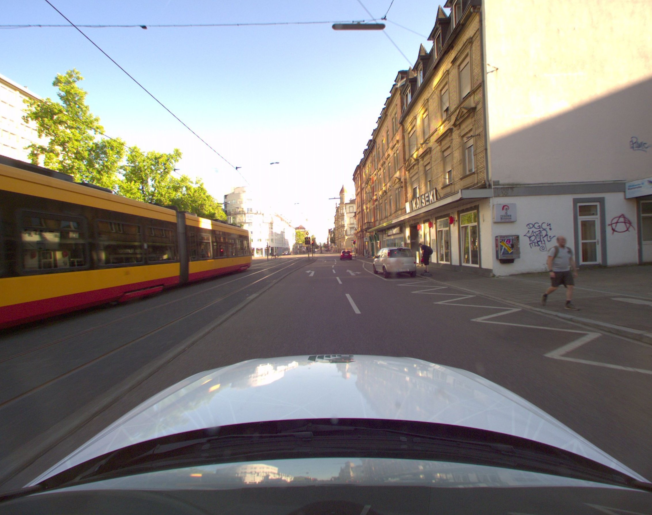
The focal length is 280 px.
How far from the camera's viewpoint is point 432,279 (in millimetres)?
13076

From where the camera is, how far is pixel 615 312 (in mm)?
5809

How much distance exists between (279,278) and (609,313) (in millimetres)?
12111

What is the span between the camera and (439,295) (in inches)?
349

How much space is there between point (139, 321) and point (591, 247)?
18270 mm

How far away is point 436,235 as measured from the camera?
1845cm

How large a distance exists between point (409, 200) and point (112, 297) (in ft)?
72.0

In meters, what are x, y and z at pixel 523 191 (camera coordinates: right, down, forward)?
(8.87, -2.91, 12.37)

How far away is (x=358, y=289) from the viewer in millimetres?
10584

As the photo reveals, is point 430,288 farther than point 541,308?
Yes

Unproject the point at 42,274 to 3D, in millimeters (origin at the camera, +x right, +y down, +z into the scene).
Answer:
(-5840, 350, 5779)

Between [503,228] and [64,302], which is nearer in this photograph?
[64,302]

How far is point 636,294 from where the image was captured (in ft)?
23.6

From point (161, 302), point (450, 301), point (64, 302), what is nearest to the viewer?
point (64, 302)

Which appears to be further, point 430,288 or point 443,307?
point 430,288

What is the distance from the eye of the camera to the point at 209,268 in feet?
46.9

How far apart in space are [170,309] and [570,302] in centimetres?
993

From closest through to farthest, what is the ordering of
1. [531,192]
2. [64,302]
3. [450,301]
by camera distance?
[64,302] → [450,301] → [531,192]

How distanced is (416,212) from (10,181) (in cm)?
1766

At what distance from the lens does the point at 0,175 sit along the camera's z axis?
507 centimetres

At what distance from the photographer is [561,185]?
1239 cm

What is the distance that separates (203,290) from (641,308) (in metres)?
12.7

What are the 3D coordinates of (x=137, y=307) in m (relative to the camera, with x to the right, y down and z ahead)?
(-5.28, 1.38, 7.87)
